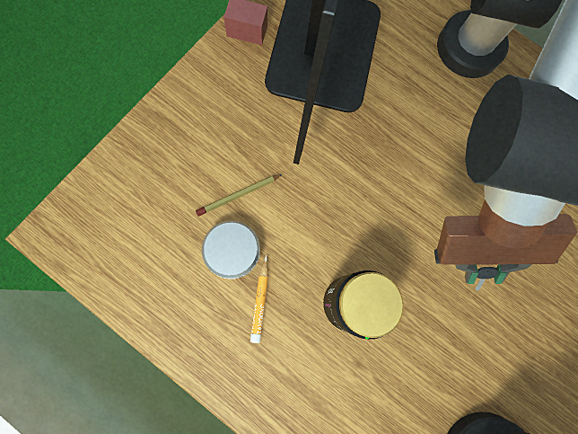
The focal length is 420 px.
more distant of the key at (486, 274) / the monitor at (343, 43): monitor
the block at (246, 21) camera distance (mm): 676
the surface at (291, 33) distance from viewpoint (mm): 722
